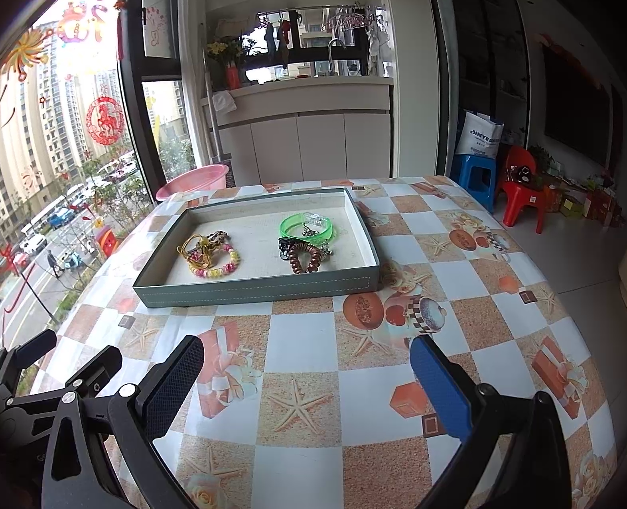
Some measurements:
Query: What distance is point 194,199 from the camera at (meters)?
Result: The depth is 0.515m.
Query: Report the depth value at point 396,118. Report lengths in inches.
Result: 48.4in from the camera.
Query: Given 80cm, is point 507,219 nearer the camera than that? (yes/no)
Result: No
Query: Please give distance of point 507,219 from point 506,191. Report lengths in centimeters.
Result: It's about 20.3cm.
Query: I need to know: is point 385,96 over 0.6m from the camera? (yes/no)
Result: Yes
